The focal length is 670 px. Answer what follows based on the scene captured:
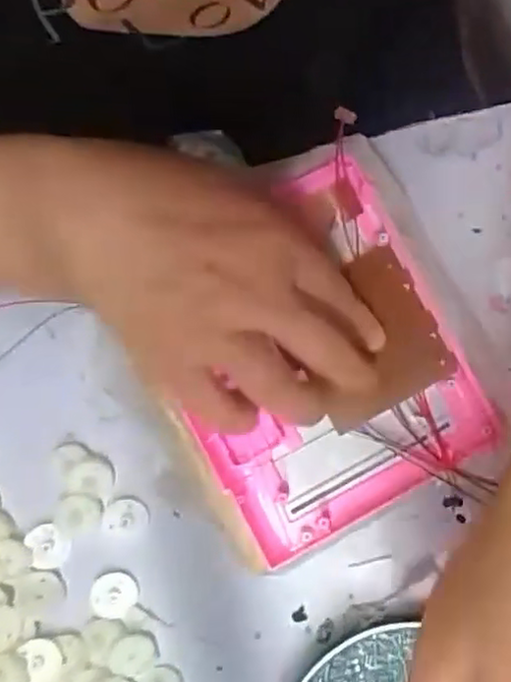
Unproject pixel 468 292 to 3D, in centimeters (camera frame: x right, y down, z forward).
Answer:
(12.0, -2.7, 35.8)

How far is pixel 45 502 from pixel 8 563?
34mm

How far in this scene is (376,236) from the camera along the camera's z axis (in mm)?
336

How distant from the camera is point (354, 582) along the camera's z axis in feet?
1.15

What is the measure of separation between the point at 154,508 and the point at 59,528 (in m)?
0.05

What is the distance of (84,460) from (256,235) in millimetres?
178

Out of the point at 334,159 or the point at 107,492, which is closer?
the point at 334,159

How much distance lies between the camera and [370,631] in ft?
1.09

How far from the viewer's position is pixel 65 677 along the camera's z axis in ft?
1.18

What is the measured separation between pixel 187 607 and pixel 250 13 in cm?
29.3

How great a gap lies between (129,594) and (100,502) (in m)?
0.05

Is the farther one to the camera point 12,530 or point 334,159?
point 12,530

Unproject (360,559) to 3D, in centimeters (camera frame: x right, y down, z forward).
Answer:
(5.8, 11.7, 35.1)

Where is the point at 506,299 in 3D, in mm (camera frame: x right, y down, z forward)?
(142, -23, 354)

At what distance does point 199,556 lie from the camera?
361 millimetres

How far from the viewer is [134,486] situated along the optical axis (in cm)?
37.2

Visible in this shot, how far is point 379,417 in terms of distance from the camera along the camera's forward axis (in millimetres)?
323

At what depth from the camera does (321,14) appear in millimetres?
412

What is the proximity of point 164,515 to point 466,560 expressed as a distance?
0.651 ft

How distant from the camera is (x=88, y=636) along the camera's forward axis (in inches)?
14.32
